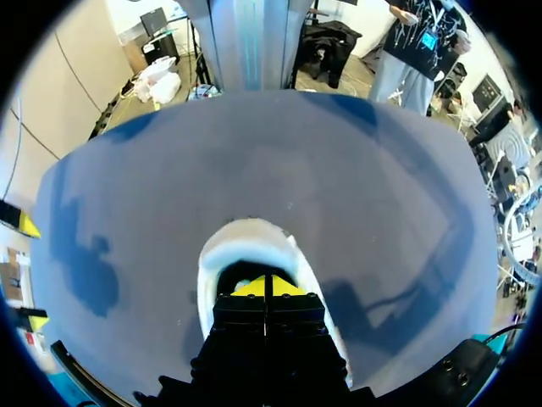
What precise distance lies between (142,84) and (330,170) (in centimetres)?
219.0

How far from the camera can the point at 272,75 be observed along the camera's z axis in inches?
20.40

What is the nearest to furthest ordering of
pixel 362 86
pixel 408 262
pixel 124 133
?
pixel 408 262
pixel 124 133
pixel 362 86

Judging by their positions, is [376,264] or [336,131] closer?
[376,264]

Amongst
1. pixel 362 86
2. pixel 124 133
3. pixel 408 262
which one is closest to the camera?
pixel 408 262

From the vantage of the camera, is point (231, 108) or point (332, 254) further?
point (231, 108)

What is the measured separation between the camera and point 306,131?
251 mm

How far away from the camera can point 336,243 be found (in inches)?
7.93

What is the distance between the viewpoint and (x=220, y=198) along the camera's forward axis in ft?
0.71

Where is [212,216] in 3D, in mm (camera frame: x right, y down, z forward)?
(-68, 11, 208)

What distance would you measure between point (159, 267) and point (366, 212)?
0.28 meters

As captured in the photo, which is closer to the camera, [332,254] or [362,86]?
[332,254]

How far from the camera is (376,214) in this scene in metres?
0.21

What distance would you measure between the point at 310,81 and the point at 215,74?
1.32m

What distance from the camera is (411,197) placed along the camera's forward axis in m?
0.23

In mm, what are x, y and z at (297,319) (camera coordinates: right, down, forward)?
(12, 49, 68)

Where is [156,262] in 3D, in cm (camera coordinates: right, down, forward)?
(-14.4, 6.9, 18.7)

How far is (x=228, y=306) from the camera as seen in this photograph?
0.07 meters

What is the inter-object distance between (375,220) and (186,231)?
0.24 meters

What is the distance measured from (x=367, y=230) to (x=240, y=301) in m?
0.19

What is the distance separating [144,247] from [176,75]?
196.0cm

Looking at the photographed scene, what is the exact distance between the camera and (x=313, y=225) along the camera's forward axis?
0.21m

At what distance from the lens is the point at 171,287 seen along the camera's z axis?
17.9 cm
